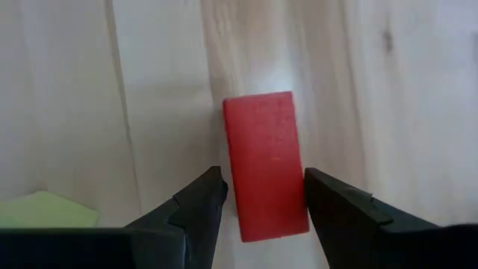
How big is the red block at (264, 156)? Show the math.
True size: about 5.8 cm
Endpoints: (256, 95), (276, 237)
Size in the image = sqrt((276 - 256)^2 + (237 - 95)^2) = 143 px
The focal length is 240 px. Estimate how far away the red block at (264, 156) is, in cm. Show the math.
Depth = focal length * true size / size in the image = 240 * 5.8 / 143 = 9.7 cm
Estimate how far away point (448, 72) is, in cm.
13.9
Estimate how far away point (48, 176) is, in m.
0.120
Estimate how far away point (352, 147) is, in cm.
13.4
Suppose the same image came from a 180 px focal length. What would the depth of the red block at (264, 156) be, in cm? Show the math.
Depth = focal length * true size / size in the image = 180 * 5.8 / 143 = 7.3 cm
